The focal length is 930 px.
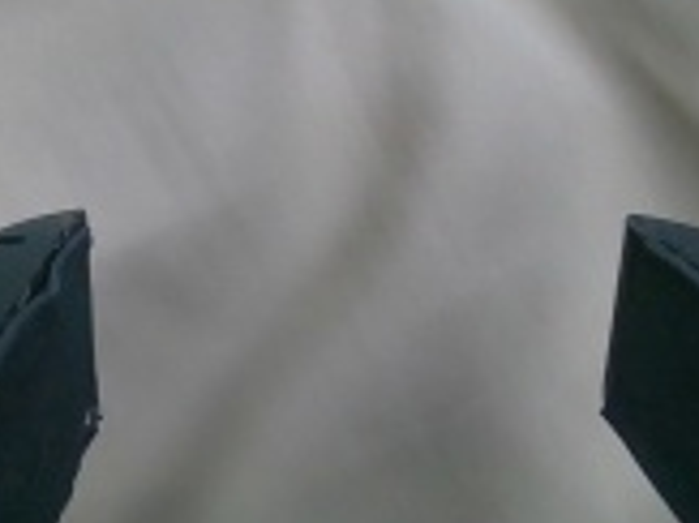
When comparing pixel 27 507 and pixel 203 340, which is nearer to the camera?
pixel 27 507

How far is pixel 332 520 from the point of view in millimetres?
138

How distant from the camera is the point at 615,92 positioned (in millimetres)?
178

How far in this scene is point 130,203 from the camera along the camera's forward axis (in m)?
0.156

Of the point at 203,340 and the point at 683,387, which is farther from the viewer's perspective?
the point at 203,340

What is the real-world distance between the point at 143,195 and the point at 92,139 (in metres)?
0.015

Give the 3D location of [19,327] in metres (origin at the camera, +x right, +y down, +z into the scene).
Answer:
(-0.027, 0.006, 0.075)

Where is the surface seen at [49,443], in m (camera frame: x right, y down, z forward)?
(-0.027, 0.016, 0.082)

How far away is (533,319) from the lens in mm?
155

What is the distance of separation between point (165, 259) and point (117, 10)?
54 mm

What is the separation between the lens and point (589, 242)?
162 mm

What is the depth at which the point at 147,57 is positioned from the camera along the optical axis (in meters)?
0.170

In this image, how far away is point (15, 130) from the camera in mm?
158

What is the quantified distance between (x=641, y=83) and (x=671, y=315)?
0.330 feet

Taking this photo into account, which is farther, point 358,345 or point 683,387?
point 358,345

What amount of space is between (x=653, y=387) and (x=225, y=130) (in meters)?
0.095

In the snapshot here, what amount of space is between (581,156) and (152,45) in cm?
8.1

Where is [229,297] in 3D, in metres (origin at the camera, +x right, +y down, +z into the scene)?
(-0.020, 0.006, 0.150)

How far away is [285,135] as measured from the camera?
0.539 ft

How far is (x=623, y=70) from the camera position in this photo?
0.180 metres

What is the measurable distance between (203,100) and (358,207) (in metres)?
0.035
